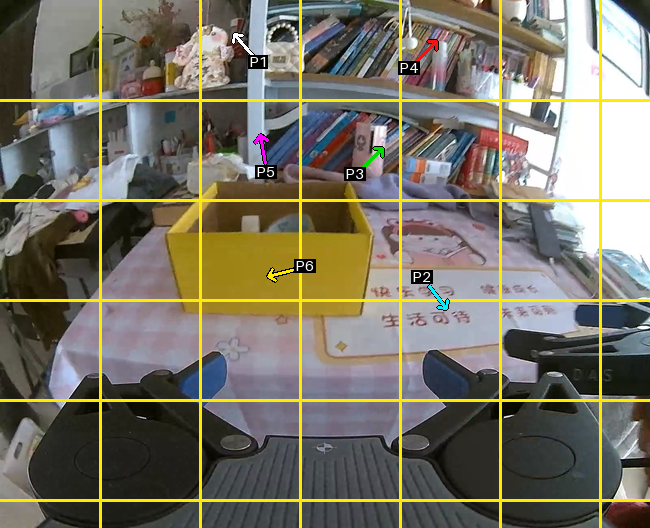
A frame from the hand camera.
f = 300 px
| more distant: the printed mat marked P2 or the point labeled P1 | the point labeled P1 |
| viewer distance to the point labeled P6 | 34.9 cm |
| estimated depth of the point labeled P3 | 74.8 cm |
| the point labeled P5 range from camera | 70.4 cm |
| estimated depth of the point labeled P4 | 61.0 cm |
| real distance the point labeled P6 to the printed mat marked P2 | 25.8 cm |
